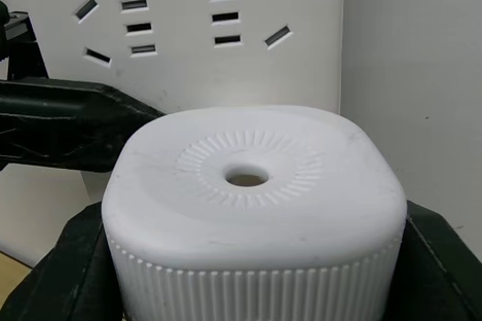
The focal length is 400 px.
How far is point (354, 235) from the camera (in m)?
0.064
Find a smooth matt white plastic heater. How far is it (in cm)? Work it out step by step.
Location: (254, 220)
Edges: (112, 255), (397, 255)
Size in the image = 397 − 112 = 285 px
Real size ≈ 5.0 cm
Depth = focal length × real size / size in the image = 400 × 5.0 / 285 = 7.0 cm
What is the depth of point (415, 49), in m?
0.149
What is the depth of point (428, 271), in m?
0.068
